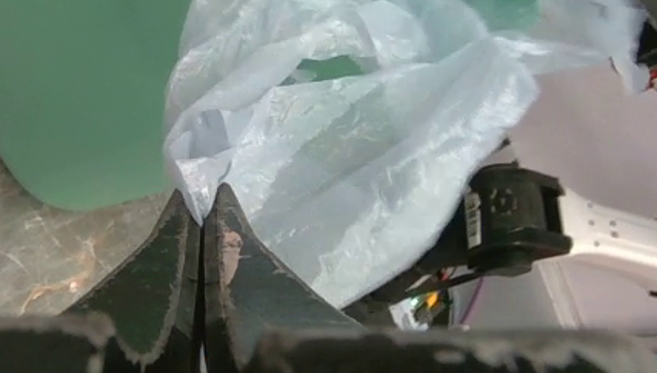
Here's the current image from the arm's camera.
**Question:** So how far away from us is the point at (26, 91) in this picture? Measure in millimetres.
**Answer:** 313

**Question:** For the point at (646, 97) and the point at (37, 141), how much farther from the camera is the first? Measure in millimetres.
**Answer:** 482

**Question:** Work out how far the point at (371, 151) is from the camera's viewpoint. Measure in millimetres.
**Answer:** 177

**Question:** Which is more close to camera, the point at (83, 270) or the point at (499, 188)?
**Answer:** point at (83, 270)

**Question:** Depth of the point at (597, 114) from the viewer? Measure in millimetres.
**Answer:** 852

